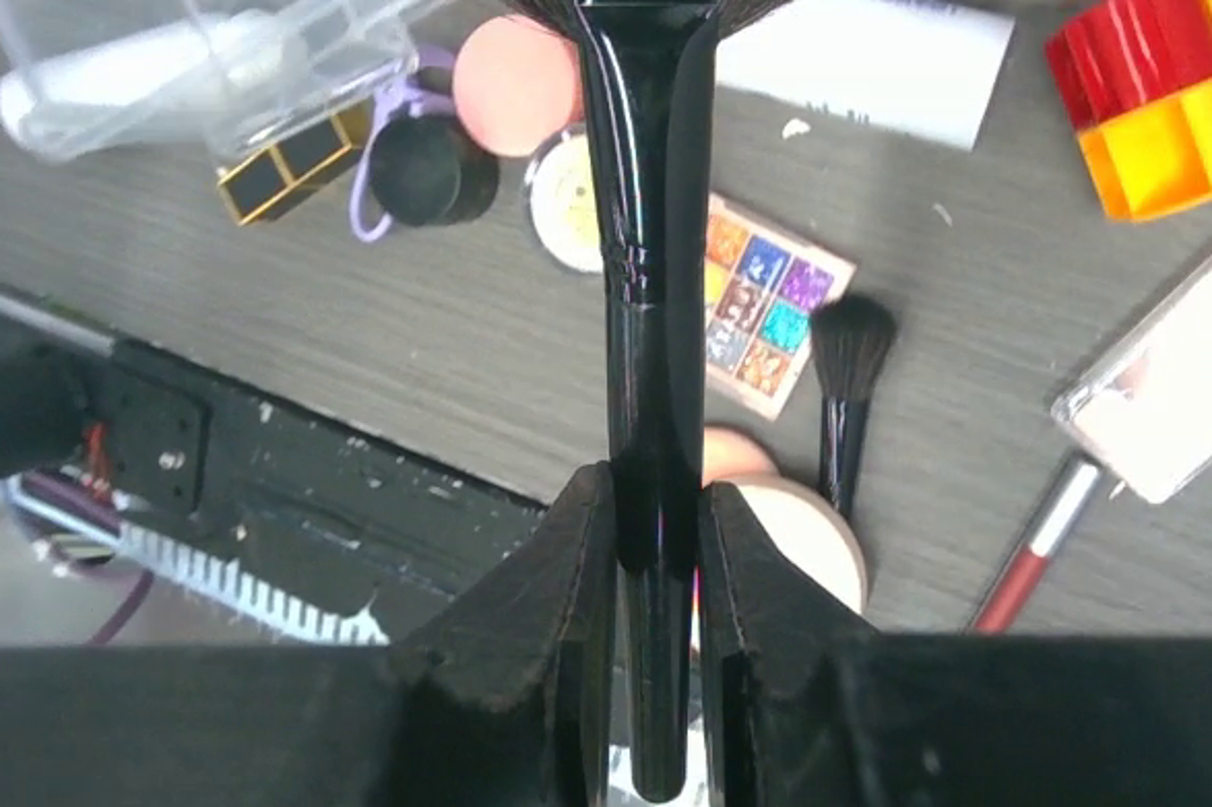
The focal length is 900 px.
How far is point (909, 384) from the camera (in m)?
0.354
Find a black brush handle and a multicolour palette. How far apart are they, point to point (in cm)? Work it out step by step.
Black brush handle: pixel (843, 411), depth ≈ 35.3 cm
Multicolour palette: pixel (775, 275), depth ≈ 35.3 cm
Difference across the image ≈ 6.0 cm
Depth difference = 35.3 − 35.3 = 0.0 cm
Total distance = √(difference across the image² + depth difference²) = √(6.0² + 0.0²) = 6.0 cm
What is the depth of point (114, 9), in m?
0.429
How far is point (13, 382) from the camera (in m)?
0.447
